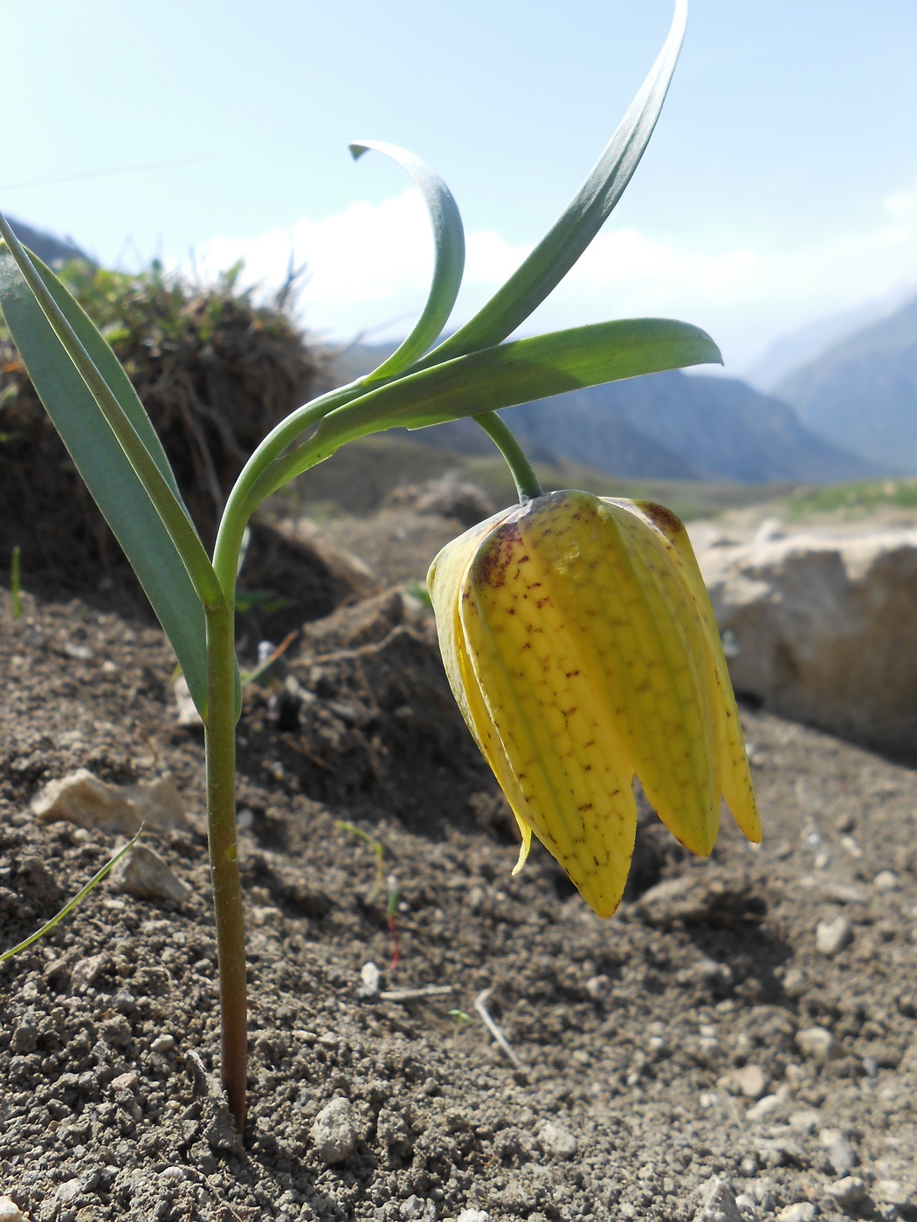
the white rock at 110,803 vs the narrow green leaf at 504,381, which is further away The white rock.
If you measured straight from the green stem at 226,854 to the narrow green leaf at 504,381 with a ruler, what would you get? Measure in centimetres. 5.8 centimetres.
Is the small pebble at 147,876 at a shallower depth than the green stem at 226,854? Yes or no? No.
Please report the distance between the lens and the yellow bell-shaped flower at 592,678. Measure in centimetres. 11.9 centimetres.
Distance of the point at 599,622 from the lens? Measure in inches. 4.7 inches.
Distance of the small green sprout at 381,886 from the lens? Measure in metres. 0.201 metres.
